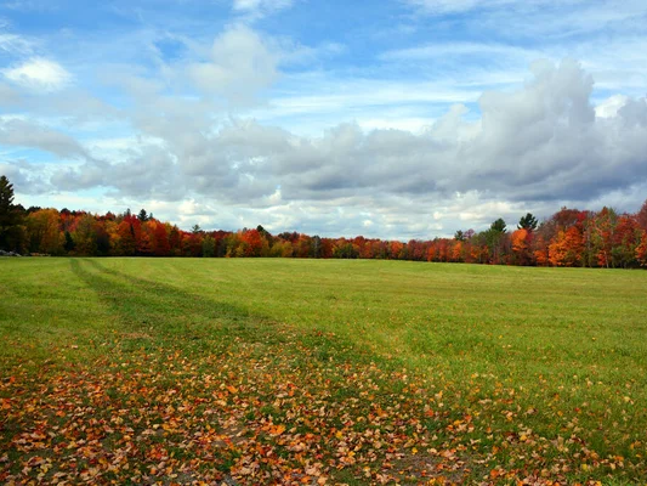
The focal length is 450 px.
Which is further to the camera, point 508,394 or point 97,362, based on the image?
point 97,362

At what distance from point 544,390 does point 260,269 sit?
49.3 meters

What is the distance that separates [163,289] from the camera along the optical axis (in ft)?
107

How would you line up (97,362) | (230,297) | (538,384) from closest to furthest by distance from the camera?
(538,384) < (97,362) < (230,297)

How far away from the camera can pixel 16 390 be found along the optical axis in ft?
36.4

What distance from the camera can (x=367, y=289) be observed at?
116ft

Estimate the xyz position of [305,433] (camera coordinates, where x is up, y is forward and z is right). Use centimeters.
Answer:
(-378, 893, -36)

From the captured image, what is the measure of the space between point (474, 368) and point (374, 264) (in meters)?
60.2

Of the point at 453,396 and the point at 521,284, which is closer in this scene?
the point at 453,396

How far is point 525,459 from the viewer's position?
750 centimetres

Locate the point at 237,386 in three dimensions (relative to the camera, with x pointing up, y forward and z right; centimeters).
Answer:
(-377, 1181, -225)

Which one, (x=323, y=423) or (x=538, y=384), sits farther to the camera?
(x=538, y=384)

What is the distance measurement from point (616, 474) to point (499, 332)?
11644mm

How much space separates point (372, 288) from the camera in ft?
120

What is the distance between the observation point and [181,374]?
42.0ft

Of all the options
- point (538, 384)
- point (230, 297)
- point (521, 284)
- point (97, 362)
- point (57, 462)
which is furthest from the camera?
point (521, 284)

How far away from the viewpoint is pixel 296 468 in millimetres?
7570

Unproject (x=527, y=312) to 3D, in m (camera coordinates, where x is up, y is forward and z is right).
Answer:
(-3.71, 23.50, 10.81)

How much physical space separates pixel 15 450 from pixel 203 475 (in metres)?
3.63

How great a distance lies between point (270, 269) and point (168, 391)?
47713mm

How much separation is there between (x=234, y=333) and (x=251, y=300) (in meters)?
9.20

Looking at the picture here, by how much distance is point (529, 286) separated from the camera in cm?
4009

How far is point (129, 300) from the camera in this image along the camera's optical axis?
26679 mm
